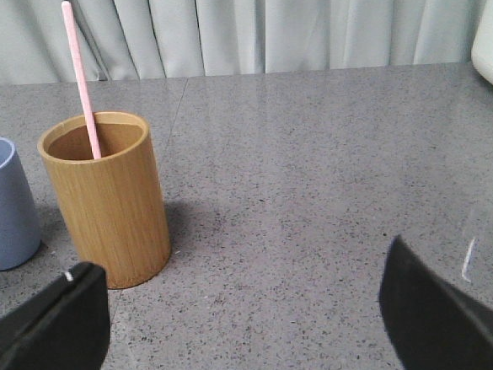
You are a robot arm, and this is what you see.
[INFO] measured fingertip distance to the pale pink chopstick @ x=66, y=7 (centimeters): 29.7
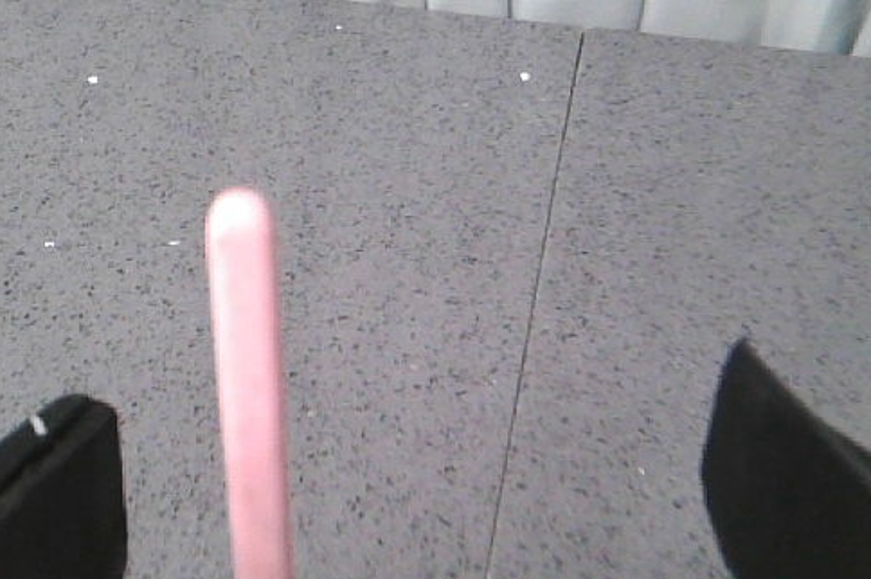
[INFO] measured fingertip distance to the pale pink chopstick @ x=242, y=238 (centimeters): 4.0
